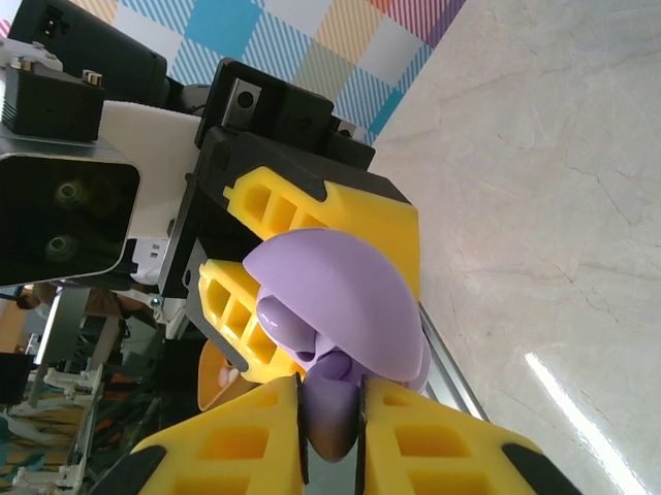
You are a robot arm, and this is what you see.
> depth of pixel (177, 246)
15.2cm
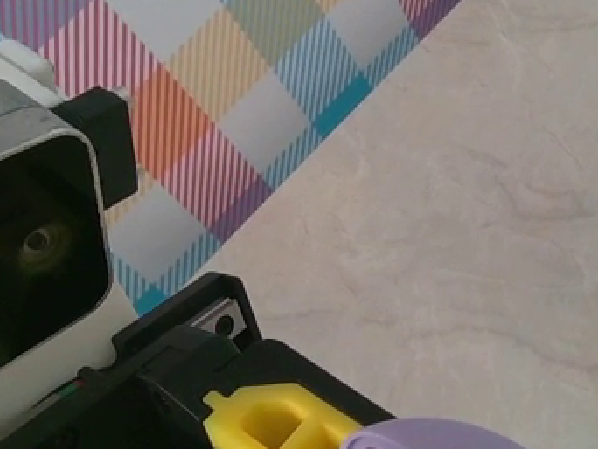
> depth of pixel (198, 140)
75.4cm
